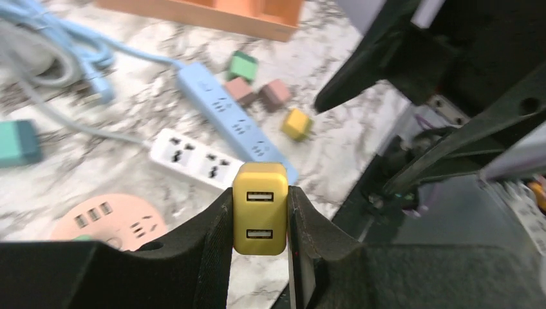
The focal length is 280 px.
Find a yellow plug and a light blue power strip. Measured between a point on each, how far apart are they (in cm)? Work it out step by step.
Yellow plug: pixel (260, 183), depth ≈ 12.9 cm
Light blue power strip: pixel (255, 148), depth ≈ 40.7 cm
Offset in the image plane ≈ 3.4 cm
Depth offset = 40.7 - 12.9 = 27.8 cm
Total distance = sqrt(offset in the image plane^2 + depth offset^2) = sqrt(3.4^2 + 27.8^2) = 28.0 cm
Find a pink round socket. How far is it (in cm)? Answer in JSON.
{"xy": [116, 218], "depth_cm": 29.3}
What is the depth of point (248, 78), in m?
0.447
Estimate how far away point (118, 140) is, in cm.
34.4
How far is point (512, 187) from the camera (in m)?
0.796
